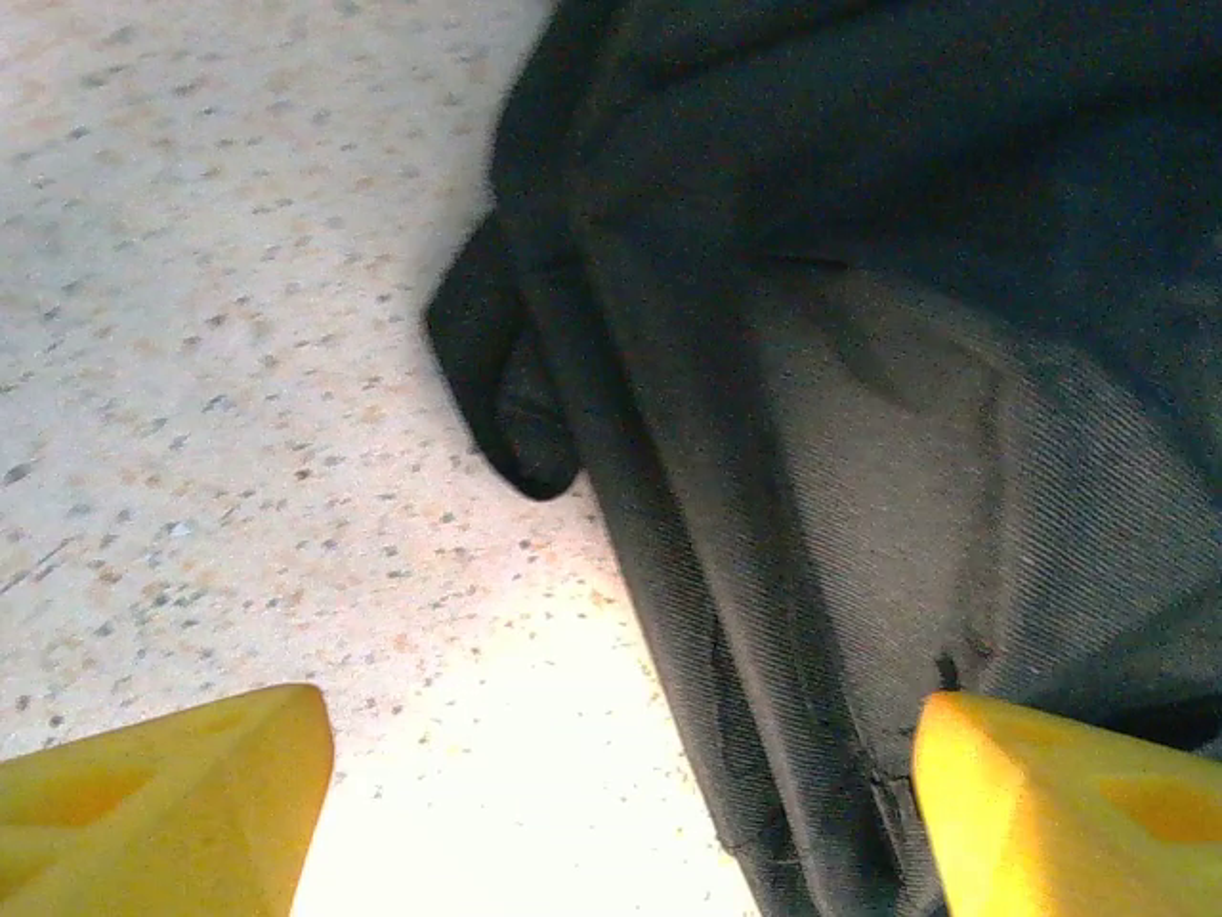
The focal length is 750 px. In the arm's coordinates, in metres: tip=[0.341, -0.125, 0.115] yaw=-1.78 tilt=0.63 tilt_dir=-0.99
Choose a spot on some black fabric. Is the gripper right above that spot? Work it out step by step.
Black fabric: pixel (850, 277)
Spot straight below the gripper: (435, 580)
Gap right in the picture ≈ 0.062 m
Gap up in the picture ≈ 0.066 m
Picture right, in the arm's axes = (cos(yaw), sin(yaw)) = (cos(-1.78), sin(-1.78)) = (-0.208, -0.978)
Picture up, in the arm's axes = (-sin(yaw), cos(yaw)) = (0.978, -0.208)
Move = gap right * picture right + gap up * picture up = 0.062 * (-0.208, -0.978) + 0.066 * (0.978, -0.208) = (0.052, -0.074) m
Goal = tip + move = (0.341, -0.125) + (0.052, -0.074) = (0.393, -0.199) m
Distance to move = sqrt(0.052^2 + (-0.074)^2) = 0.090 m
Lined up (within 0.02 m)? 0.090 >= 0.02, so no
